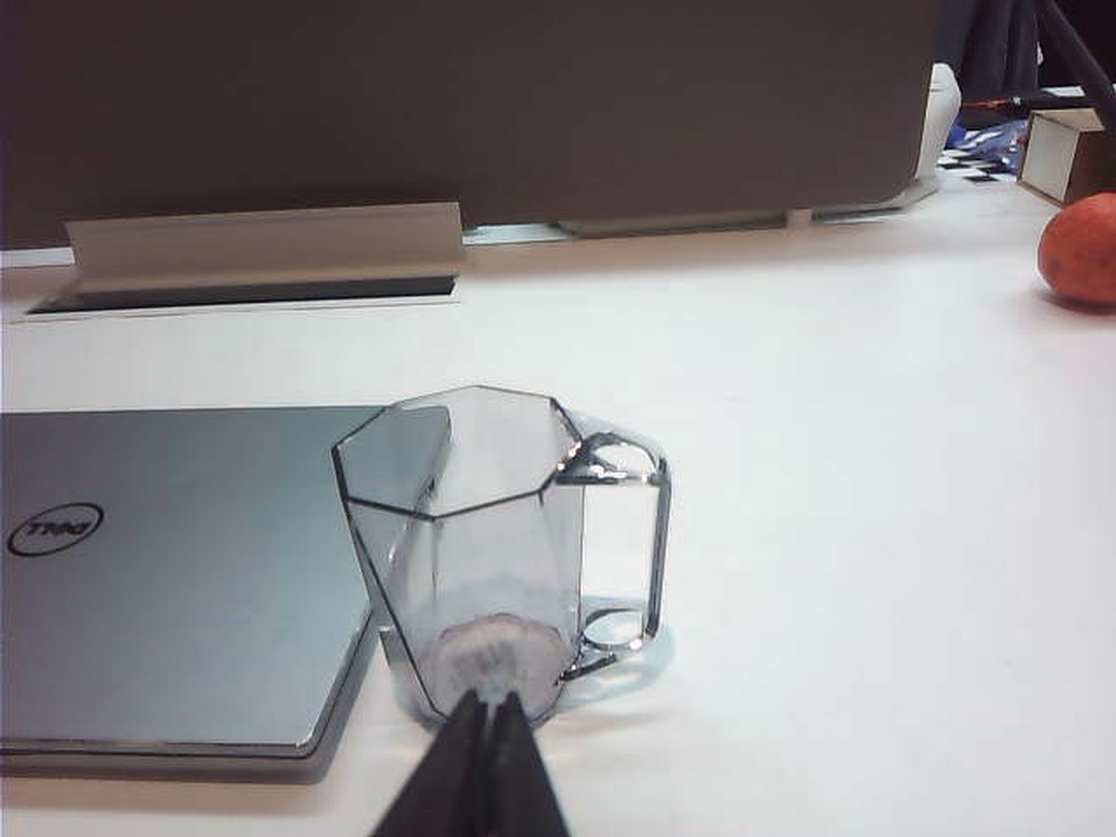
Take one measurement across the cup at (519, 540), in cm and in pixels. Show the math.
True size ~ 11.3 cm
Opposite edges: (479, 388), (560, 691)
Size in pixels = sqrt((560 - 479)**2 + (691 - 388)**2) = 314 px
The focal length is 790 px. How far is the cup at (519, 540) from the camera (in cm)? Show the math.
Depth = focal length * true size / size in pixels = 790 * 11.3 / 314 = 28.4 cm
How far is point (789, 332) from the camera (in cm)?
56.5
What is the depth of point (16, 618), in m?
0.320
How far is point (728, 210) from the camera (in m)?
0.754
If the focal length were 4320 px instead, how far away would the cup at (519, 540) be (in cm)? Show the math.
Depth = focal length * true size / size in pixels = 4320 * 11.3 / 314 = 155.5 cm
